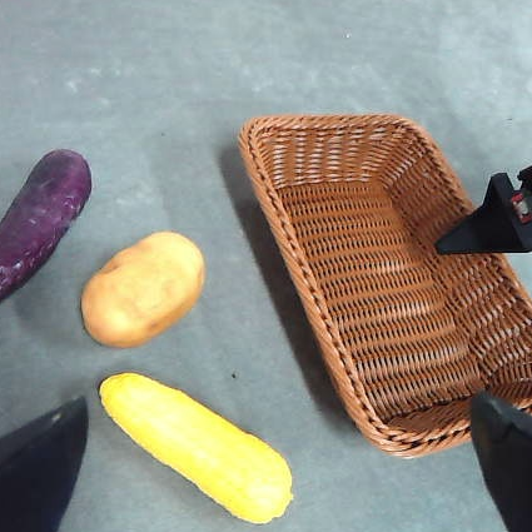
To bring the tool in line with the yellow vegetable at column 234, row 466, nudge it left.
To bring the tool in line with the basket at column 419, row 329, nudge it right.
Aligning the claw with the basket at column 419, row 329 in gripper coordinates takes 12 cm right and 12 cm down.
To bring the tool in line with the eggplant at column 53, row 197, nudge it left.
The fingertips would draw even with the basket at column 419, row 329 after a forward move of 32 cm.
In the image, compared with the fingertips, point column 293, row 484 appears lower.
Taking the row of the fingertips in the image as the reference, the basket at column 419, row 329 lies above it.
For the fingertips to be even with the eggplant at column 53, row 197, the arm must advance 29 cm.
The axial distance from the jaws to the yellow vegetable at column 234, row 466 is 16 cm.
